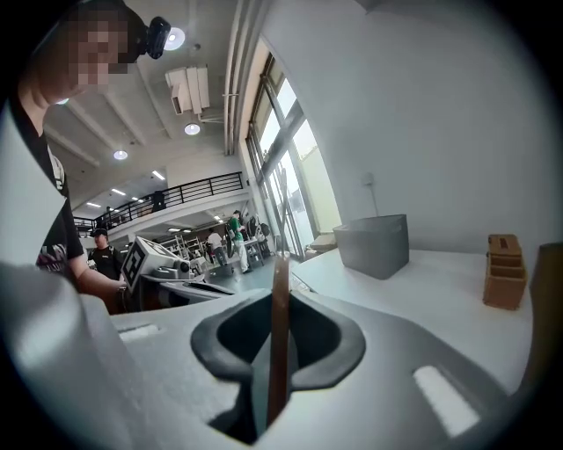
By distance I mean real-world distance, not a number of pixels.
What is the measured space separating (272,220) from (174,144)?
5338mm

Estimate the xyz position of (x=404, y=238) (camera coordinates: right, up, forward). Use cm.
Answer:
(56.5, -7.2, 48.5)

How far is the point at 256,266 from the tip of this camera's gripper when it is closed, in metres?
3.889

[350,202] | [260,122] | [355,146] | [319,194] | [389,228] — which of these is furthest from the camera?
[260,122]

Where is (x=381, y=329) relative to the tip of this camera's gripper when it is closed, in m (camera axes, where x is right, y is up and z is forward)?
(0.052, 0.004, -0.064)

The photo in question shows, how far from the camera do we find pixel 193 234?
5015 mm

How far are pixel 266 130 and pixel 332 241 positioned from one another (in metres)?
3.418

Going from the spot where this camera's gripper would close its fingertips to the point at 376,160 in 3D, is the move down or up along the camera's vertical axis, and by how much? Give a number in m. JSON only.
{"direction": "up", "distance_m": 0.521}

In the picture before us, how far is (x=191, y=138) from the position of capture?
441.5cm

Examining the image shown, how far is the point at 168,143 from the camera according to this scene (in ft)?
13.442

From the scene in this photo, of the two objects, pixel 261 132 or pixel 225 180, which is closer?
pixel 261 132

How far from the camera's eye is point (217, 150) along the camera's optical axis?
4818 mm

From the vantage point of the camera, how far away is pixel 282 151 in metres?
2.573

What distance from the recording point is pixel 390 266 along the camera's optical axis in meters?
0.471

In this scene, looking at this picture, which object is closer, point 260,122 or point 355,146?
point 355,146

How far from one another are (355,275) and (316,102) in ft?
5.168

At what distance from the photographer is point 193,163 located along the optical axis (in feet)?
14.986

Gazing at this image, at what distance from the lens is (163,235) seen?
4.414 meters

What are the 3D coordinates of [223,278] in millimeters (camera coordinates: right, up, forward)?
(-1610, -1514, 3322)

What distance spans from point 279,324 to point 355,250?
653mm

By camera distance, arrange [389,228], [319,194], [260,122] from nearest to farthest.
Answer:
[389,228] → [319,194] → [260,122]

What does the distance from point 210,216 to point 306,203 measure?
14.638 ft

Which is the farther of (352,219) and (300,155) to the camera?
(300,155)

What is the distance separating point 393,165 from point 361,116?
0.461m

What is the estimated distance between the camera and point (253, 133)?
3.742 m

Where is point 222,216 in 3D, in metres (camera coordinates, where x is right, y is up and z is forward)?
(-2.530, 0.277, 5.276)

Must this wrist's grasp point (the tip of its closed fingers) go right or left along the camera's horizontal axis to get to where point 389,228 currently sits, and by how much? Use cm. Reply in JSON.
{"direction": "right", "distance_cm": 45.1}
